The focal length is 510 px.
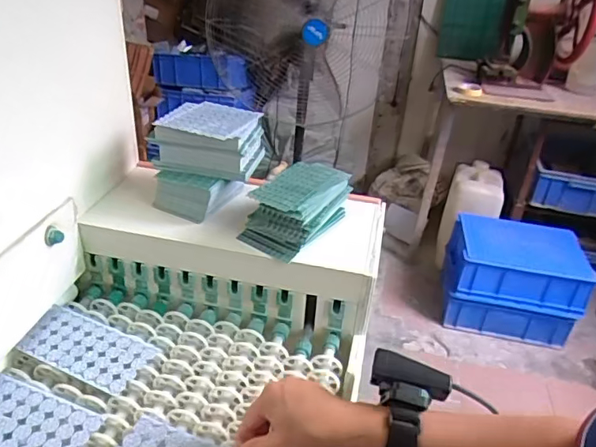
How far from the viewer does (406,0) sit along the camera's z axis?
2137 mm

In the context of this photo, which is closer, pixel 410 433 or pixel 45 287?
pixel 410 433

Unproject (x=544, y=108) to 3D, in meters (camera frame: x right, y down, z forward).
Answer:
(0.889, -0.416, 1.844)

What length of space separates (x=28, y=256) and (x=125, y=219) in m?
0.130

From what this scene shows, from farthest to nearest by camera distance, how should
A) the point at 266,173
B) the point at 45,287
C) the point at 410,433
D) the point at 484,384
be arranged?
the point at 266,173
the point at 484,384
the point at 45,287
the point at 410,433

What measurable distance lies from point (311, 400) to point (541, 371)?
68.82 inches

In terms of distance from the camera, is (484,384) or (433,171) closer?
(484,384)

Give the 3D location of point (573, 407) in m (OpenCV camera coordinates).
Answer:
(0.936, 0.626, 1.763)

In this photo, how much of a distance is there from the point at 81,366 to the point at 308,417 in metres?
0.314

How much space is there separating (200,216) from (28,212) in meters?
0.218

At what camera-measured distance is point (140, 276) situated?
739mm

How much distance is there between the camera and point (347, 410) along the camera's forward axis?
45.7 cm

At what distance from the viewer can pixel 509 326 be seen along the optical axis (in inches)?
80.73

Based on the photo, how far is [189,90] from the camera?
279.6cm

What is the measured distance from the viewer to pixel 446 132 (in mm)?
2306

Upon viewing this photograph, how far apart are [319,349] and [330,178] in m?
0.232

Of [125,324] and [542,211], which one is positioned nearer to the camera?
[125,324]

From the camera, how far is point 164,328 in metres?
0.690

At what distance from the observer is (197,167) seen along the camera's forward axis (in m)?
0.712

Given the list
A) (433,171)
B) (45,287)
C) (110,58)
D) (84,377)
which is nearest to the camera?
(84,377)

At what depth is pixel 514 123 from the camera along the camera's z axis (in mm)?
2365

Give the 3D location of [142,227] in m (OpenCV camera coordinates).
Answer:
(-0.215, 0.005, 0.706)

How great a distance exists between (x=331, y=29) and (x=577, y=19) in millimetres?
982
